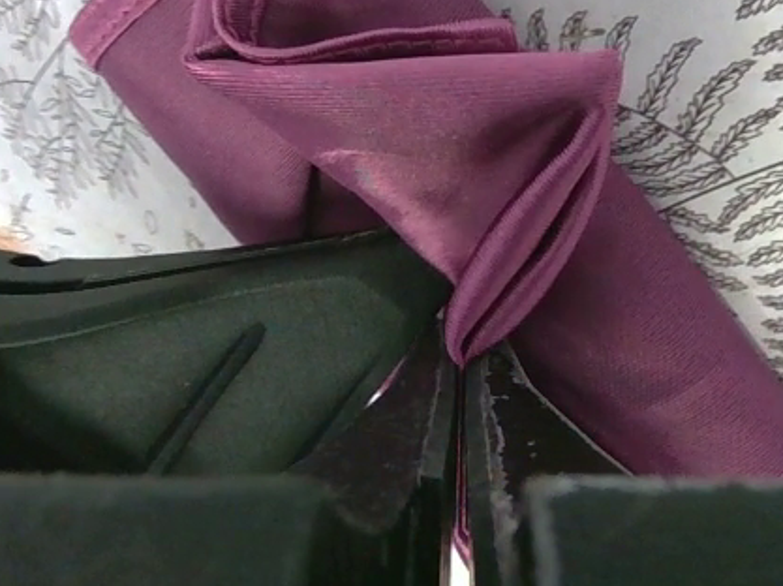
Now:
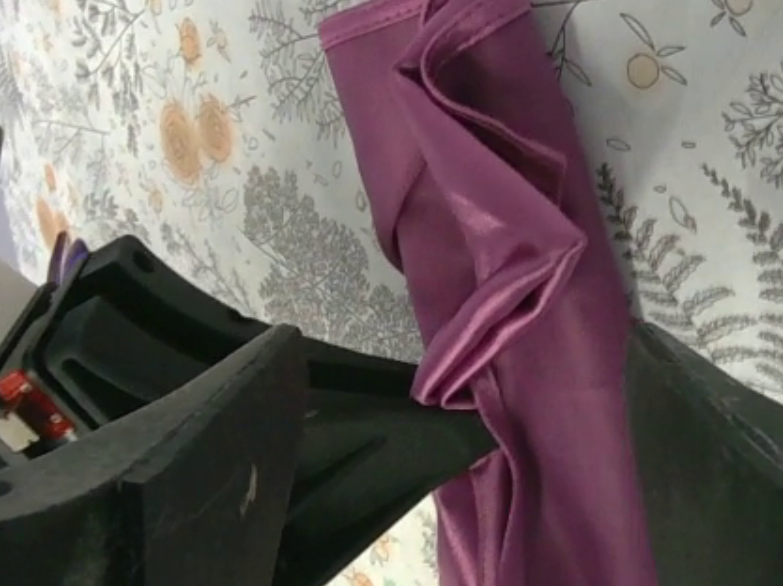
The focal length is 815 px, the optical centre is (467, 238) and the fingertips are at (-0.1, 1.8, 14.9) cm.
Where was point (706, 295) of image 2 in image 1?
[667, 65]
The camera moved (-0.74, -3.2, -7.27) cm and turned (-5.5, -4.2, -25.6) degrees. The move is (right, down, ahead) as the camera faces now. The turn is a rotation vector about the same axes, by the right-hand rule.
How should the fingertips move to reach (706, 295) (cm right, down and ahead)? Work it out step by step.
In image 1: (667, 65)
Lens distortion: small
Corrected for the turn = (667, 65) rotated by (5.5, 4.2, 25.6) degrees = (810, 101)
Shift in y = 101 - 295 = -194 px
Pixels from centre = 101 - 238 = -137 px
Depth = (focal length * move down - pixels from centre * move ahead) / shift = (815 * (-3.2) - (-137) * (-7.27)) / (-194) = (-2608 - 995.99) / (-194) = -3603.99 / (-194) = 18.6 cm
Right of the camera = (x - centre x) * depth / focal length = (706 - 467) * 18.6 / 815 = 5.5 cm
Down from the camera = (y - centre y) * depth / focal length = (295 - 238) * 18.6 / 815 = 1.3 cm
Offset = (right, down, depth) - fingertips = (5.5, 1.3, 18.6) - (-0.1, 1.8, 14.9) = (5.6, -0.5, 3.7) cm
Between the fingers? no
